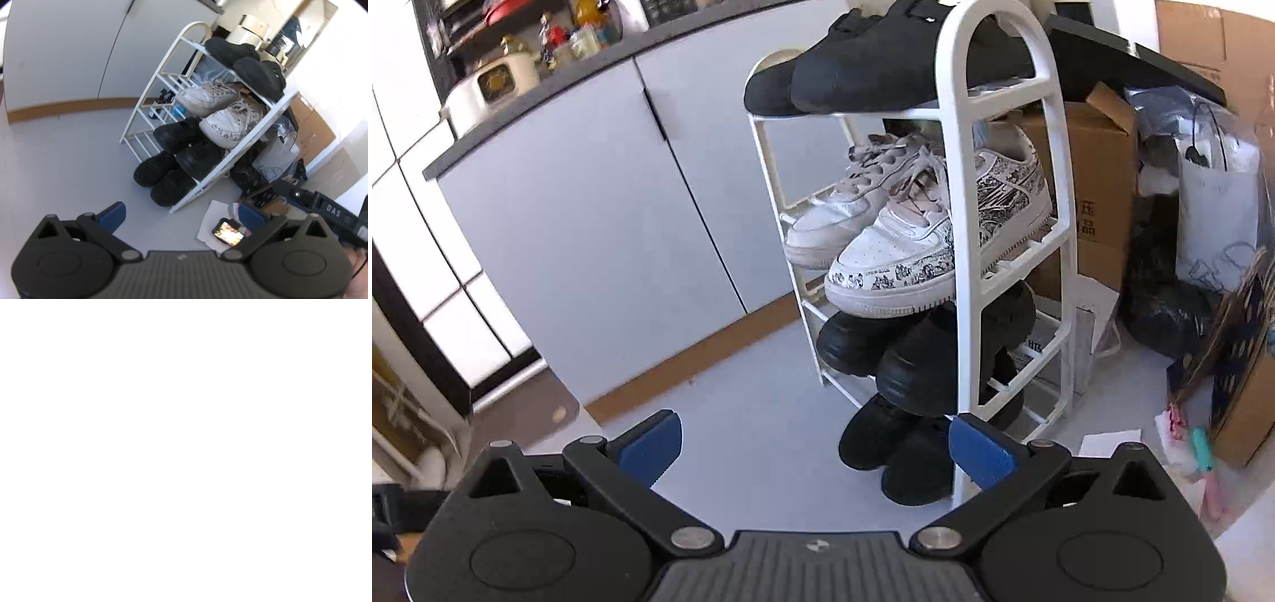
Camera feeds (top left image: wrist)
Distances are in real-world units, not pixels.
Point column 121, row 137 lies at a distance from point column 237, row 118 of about 544 mm.
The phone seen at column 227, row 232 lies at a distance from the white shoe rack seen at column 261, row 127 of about 515 mm.
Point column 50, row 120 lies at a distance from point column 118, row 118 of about 374 mm.
